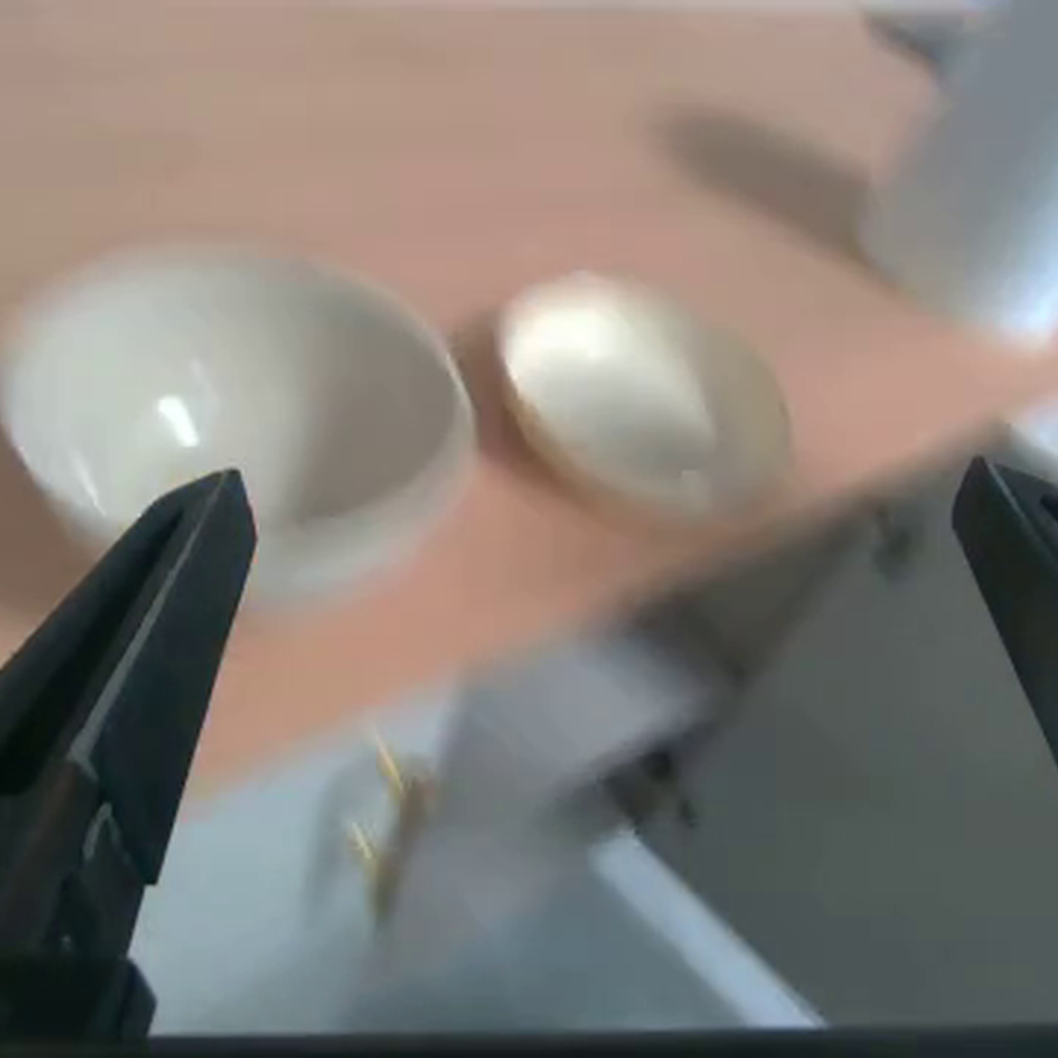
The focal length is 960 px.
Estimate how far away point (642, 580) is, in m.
0.404
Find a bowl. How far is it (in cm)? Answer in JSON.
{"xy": [648, 401], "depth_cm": 46.9}
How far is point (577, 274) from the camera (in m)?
0.521
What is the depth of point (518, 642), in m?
0.369
